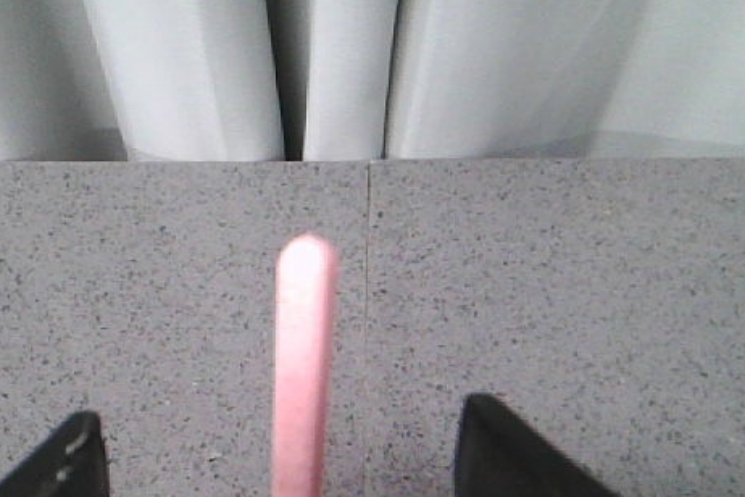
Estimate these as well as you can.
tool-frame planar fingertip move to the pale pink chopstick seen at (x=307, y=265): right by 0.2 cm / up by 2.8 cm
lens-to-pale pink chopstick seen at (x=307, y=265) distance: 11.4 cm
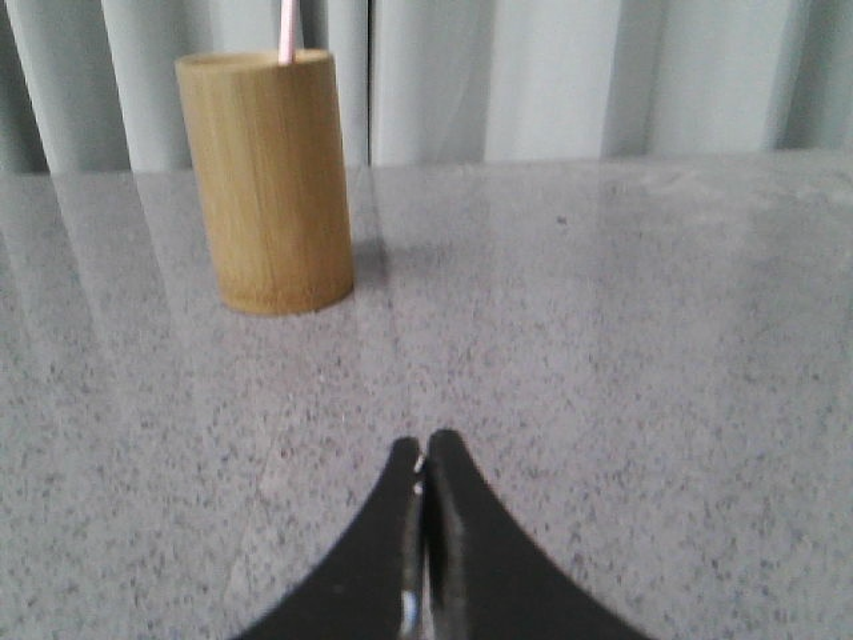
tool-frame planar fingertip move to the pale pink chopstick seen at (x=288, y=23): left by 8.0 cm / up by 8.8 cm
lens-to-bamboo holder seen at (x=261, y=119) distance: 31.4 cm
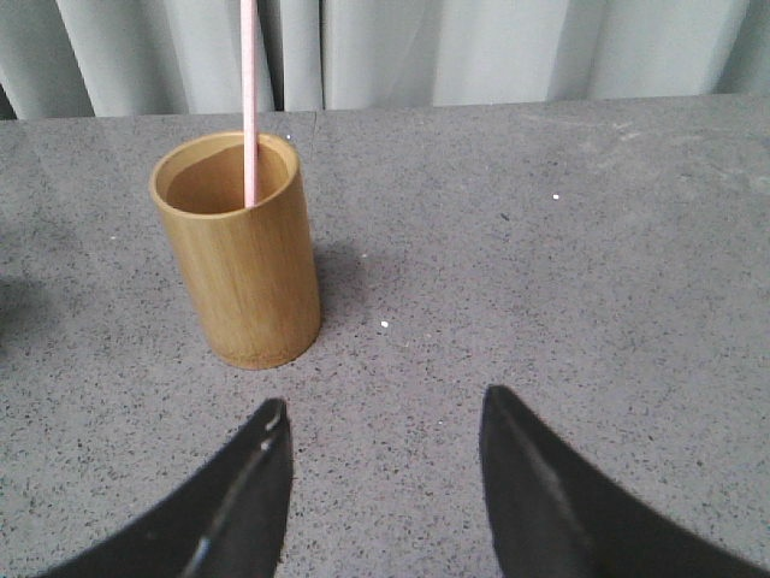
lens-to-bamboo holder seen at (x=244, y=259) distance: 31.2 cm
